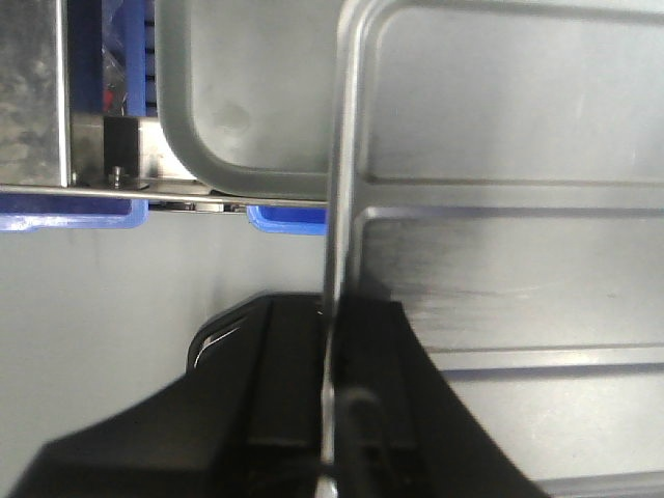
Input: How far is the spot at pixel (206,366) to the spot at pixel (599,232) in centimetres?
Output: The distance is about 11.0 centimeters.
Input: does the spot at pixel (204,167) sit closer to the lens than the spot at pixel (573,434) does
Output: nope
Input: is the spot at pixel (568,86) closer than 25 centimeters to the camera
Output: yep
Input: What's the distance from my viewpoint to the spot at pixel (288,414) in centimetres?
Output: The spot at pixel (288,414) sits about 7.6 centimeters away.
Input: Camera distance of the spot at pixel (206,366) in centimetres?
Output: That's 8.4 centimeters.
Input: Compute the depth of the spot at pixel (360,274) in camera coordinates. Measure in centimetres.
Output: Looks like 13.1 centimeters.
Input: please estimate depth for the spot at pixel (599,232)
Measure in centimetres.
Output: Looks like 13.9 centimeters.
